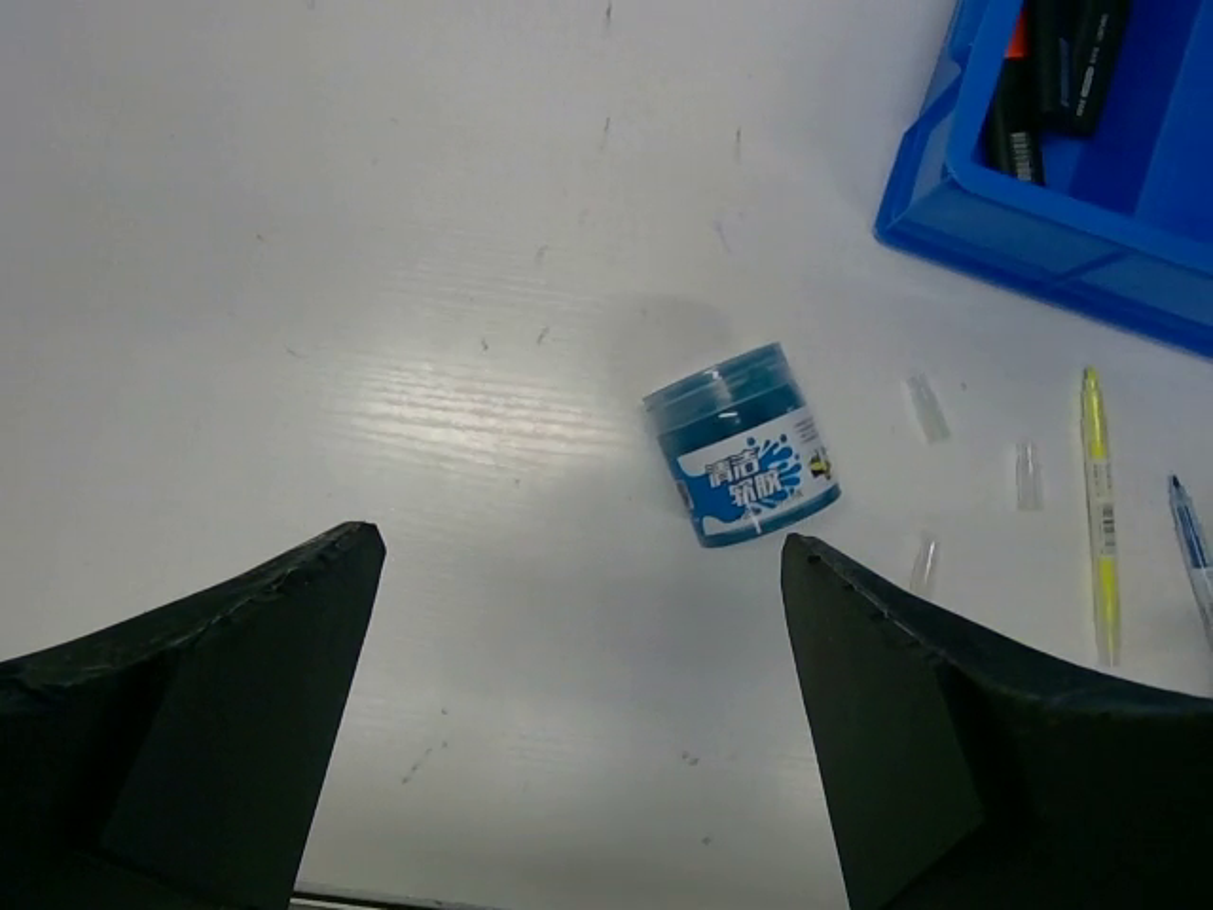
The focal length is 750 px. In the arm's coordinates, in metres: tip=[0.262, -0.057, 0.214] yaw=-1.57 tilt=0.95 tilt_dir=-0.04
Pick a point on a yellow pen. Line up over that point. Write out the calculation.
Yellow pen: at (1102, 510)
Going straight down, the gripper lands at: (567, 523)
Error right in the image ≈ 0.257 m
Error up in the image ≈ 0.008 m
Image right, in the arm's axes = (cos(yaw), sin(yaw)) = (cos(-1.57), sin(-1.57)) = (0.001, -1.000)
Image up, in the arm's axes = (-sin(yaw), cos(yaw)) = (1.000, 0.001)
Move = error right × image right + error up × image up = 0.257 × (0.001, -1.000) + 0.008 × (1.000, 0.001) = (0.008, -0.257) m
Goal = tip + move = (0.262, -0.057) + (0.008, -0.257) = (0.270, -0.314) m
Length of the move = √(0.008² + (-0.257)²) = 0.257 m
Lined up already (within 0.02 m)? 0.257 ≥ 0.02, so no
